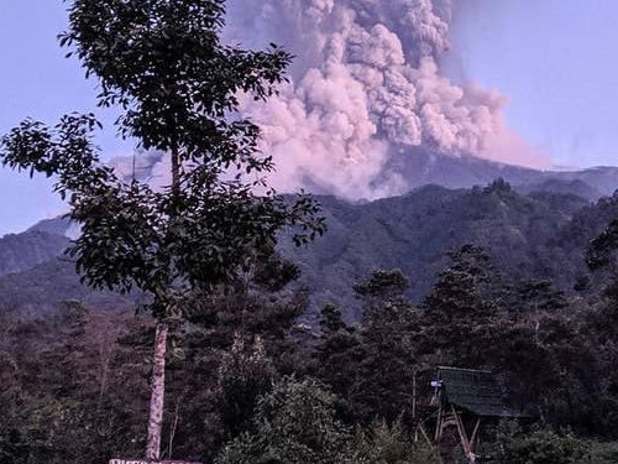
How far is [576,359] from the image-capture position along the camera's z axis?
100ft

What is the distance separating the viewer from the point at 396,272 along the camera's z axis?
3675cm

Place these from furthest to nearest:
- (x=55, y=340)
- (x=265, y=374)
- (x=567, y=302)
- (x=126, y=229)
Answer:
(x=55, y=340), (x=567, y=302), (x=265, y=374), (x=126, y=229)

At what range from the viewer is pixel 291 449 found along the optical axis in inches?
608

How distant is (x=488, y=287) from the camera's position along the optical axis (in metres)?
51.0

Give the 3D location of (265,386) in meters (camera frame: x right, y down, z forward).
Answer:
(-1.28, 4.58, 24.22)

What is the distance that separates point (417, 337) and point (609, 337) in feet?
26.7

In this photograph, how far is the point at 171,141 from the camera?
8340 mm

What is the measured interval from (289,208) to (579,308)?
36253 mm

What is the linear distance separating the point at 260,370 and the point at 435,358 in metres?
11.7

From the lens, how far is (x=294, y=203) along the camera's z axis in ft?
26.7

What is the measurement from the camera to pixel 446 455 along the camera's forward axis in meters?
27.3

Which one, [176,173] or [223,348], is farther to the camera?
[223,348]

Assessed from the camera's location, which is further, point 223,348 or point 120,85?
point 223,348

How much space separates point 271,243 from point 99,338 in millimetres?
46718

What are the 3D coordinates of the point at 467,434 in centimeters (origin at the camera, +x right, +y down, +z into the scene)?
(588, 750, 2970)

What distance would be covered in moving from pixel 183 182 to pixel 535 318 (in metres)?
31.2

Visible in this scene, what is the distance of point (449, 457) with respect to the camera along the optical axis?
2704 centimetres

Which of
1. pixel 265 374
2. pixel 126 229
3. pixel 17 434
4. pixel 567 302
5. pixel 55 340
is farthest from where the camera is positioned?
pixel 55 340

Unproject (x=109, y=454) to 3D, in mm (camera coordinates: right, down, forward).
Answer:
(-7218, 8096, 29829)

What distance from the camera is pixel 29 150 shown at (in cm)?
809

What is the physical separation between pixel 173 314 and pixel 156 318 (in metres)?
0.21

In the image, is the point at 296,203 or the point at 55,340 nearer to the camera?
the point at 296,203
